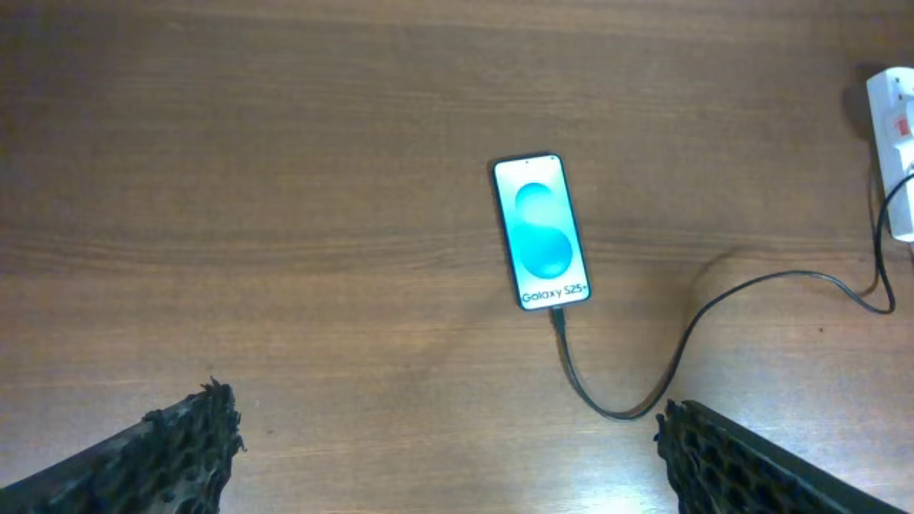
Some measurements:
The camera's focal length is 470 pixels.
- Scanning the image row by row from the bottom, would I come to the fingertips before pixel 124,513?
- no
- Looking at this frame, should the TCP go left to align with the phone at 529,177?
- no
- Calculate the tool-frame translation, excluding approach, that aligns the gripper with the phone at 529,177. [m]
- right by 0.076m, down by 0.068m
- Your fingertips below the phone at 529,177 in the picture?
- yes
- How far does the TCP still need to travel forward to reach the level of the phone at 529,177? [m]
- around 0.408m
